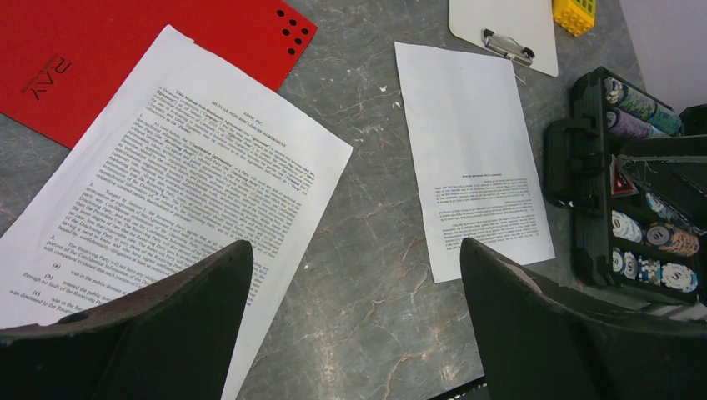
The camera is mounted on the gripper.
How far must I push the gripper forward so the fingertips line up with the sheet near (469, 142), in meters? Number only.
0.276
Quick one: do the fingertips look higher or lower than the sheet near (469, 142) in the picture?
lower
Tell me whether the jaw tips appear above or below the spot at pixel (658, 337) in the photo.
above
